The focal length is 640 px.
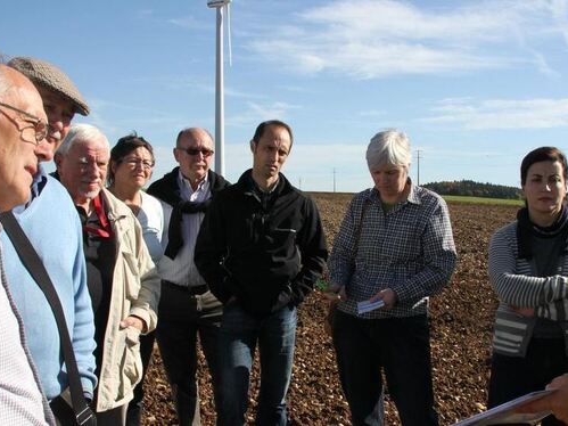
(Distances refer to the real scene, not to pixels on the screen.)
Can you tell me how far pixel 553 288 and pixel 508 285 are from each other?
24 centimetres

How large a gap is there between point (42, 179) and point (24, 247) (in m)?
0.43

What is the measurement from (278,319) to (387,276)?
0.76 m

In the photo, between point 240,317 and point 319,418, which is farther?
point 319,418

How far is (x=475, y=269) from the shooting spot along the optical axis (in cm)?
1356

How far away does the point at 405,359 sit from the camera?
3.98m

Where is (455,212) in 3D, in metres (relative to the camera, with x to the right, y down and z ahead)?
(9.17, -0.03, 34.40)

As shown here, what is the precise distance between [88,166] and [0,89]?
5.75ft

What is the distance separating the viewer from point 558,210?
148 inches

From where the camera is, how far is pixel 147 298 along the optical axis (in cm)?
369

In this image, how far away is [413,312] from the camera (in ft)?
13.3

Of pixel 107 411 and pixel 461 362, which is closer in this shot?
pixel 107 411

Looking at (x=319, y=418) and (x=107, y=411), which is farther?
(x=319, y=418)

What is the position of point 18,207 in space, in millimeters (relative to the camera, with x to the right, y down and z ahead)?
(-1023, -20, 2471)

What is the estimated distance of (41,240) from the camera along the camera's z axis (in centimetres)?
248

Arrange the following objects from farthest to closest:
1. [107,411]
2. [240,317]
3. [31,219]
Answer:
[240,317]
[107,411]
[31,219]

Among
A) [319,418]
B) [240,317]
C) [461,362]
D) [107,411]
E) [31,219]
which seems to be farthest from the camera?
[461,362]

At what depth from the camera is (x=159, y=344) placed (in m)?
4.72

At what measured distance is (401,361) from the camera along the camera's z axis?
3.98m

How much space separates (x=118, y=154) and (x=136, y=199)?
352 mm

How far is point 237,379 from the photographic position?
4.14 m

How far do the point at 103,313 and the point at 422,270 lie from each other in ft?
6.48

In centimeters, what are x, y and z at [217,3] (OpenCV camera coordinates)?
(-183, -579, 1781)
